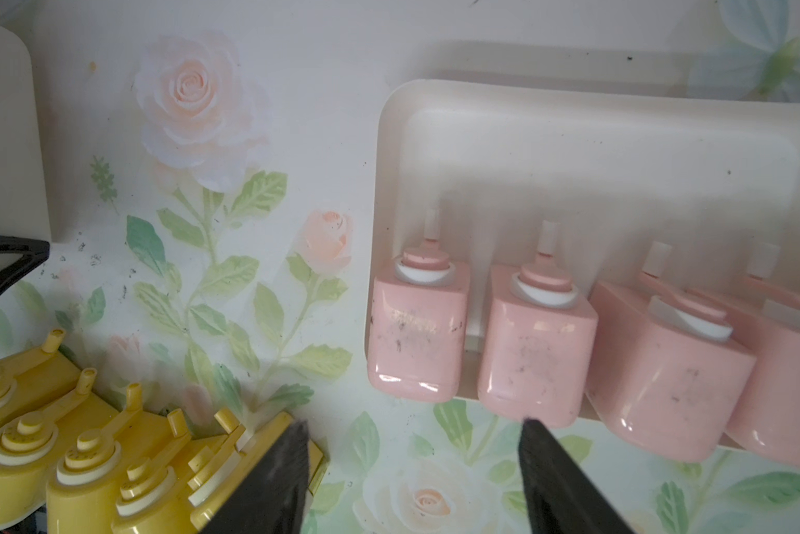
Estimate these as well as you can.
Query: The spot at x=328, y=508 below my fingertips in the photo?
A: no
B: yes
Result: B
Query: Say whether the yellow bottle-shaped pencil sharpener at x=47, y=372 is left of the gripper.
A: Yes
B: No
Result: A
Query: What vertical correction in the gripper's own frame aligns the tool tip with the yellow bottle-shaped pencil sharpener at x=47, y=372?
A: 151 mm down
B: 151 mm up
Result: A
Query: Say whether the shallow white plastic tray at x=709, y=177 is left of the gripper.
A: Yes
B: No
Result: B
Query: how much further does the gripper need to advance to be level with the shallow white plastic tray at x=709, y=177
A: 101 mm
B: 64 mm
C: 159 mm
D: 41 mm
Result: C
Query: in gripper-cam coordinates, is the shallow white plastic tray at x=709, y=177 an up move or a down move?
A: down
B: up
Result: B
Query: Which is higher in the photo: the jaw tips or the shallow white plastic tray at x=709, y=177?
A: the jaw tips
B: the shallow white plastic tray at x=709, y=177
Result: B
